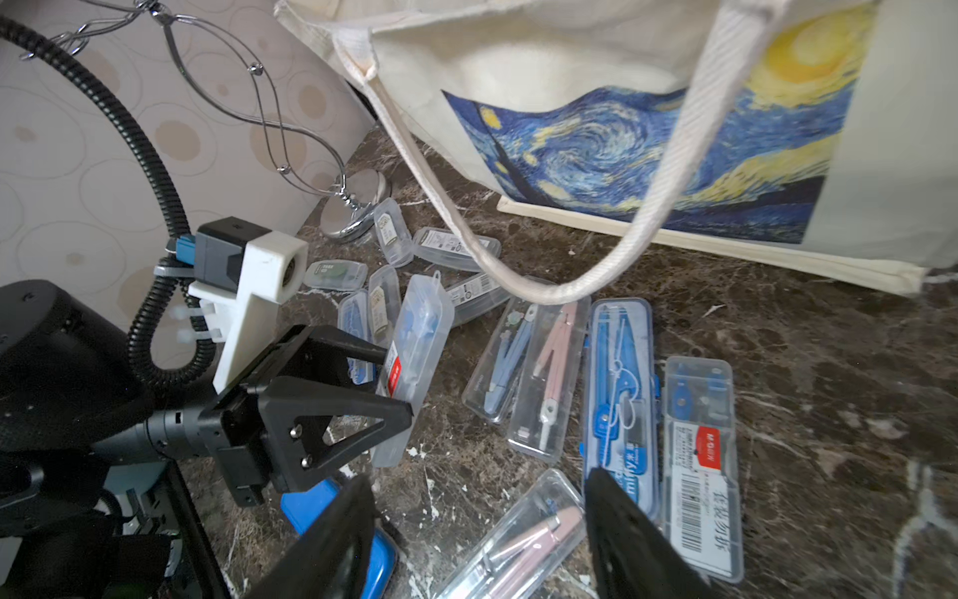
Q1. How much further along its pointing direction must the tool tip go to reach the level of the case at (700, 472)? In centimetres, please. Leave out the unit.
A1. 8.4

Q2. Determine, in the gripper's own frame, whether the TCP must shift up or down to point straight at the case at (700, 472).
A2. down

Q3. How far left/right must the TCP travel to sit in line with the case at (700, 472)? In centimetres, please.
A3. 14.2 to the right

